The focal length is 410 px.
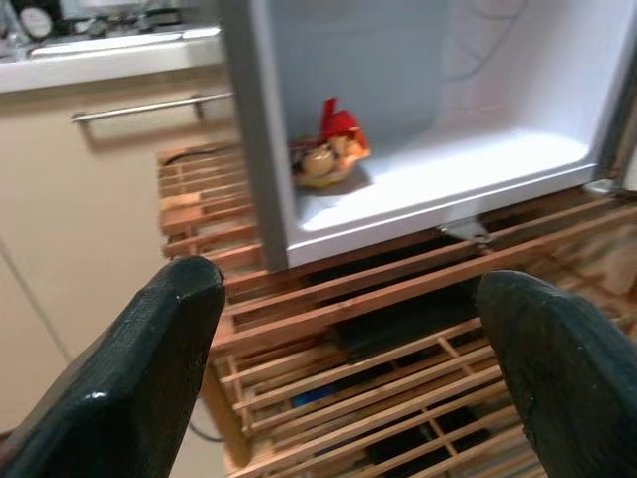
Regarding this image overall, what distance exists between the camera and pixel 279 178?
1.007 feet

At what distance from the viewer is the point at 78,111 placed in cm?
62.2

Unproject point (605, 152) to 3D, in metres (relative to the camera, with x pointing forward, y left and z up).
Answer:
(0.403, -0.284, 0.085)

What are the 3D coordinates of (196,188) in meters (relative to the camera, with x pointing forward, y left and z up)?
(0.512, 0.159, 0.062)

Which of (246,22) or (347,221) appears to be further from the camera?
(347,221)

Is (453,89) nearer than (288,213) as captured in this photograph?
No

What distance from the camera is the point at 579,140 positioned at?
0.412 m

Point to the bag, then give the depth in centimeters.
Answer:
(329, 153), 38.5 centimeters

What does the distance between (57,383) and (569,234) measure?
0.410 m

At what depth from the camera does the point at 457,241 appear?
387mm

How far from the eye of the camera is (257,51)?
26.0 cm

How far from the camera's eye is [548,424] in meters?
0.074

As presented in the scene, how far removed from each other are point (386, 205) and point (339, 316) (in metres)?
0.114

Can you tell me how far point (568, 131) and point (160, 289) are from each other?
465 millimetres

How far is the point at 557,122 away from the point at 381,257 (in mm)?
244

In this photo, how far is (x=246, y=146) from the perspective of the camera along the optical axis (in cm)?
28.9

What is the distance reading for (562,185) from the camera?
419mm

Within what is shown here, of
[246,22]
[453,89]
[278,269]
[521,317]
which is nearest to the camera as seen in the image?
[521,317]
